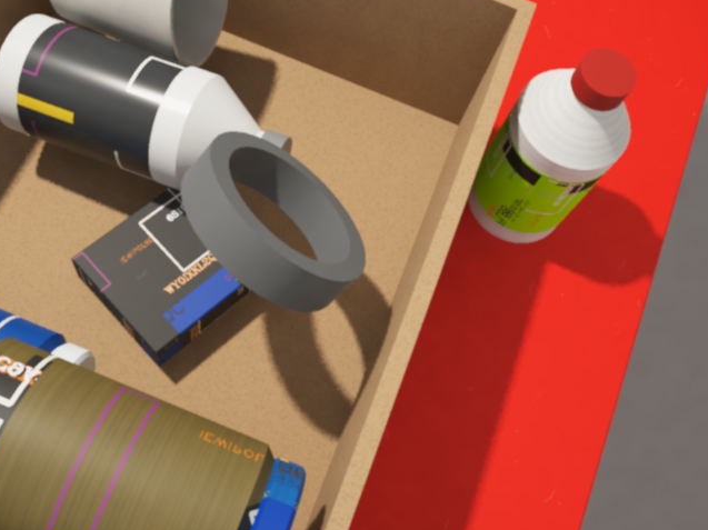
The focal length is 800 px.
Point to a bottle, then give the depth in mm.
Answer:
[554,147], 440 mm

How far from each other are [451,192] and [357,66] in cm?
17.7

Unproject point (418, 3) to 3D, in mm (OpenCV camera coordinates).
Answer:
(37, -152, 473)

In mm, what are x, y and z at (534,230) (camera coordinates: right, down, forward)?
(114, -22, 515)

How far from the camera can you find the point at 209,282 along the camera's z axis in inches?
17.88

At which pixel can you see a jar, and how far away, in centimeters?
[105, 485], 30.1 centimeters

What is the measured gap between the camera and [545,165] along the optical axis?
0.45m

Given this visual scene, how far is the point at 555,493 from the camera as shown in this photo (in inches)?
18.53

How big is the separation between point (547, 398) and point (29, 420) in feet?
1.01

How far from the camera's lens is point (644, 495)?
1.22 metres

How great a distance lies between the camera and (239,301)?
0.48 metres

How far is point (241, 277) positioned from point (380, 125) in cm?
22.3

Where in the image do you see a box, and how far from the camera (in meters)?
(159, 278), 0.450 meters

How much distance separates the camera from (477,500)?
1.515 feet

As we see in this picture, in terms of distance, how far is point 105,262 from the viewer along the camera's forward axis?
449 mm

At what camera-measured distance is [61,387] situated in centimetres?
31.9
